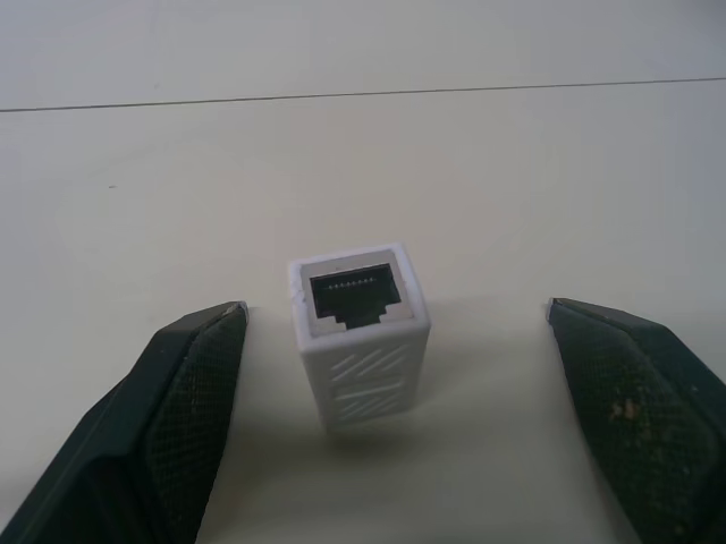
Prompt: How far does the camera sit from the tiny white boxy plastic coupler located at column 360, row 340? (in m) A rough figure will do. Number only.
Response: 0.07

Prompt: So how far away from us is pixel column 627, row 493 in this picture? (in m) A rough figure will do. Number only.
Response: 0.07

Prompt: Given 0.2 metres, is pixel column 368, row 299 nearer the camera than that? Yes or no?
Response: Yes.

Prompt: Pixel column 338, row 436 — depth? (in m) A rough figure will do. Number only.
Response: 0.09

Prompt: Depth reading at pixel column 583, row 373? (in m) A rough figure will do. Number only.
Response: 0.08

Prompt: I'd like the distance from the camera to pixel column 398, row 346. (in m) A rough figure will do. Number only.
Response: 0.08

